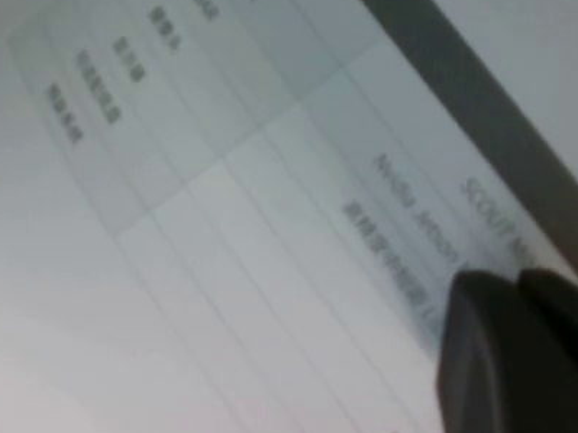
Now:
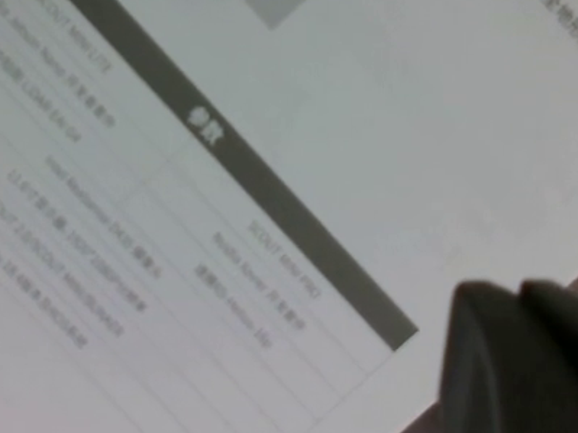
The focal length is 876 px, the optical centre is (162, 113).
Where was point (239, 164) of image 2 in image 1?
out of view
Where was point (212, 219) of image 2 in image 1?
out of view
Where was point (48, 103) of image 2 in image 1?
hidden
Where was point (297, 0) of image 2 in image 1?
out of view
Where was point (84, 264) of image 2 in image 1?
out of view
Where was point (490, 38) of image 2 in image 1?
out of view
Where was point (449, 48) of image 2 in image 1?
out of view
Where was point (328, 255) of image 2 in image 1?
out of view
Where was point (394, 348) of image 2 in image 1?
out of view
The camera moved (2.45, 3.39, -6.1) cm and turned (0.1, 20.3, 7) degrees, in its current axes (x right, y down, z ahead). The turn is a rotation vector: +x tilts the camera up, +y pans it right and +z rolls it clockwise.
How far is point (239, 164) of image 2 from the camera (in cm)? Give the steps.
Same point in image 1: out of view, so can't triangulate
Depth by eye ≈ 19.7 cm
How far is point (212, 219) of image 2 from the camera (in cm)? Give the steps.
Same point in image 1: out of view, so can't triangulate
Depth by eye ≈ 19.8 cm
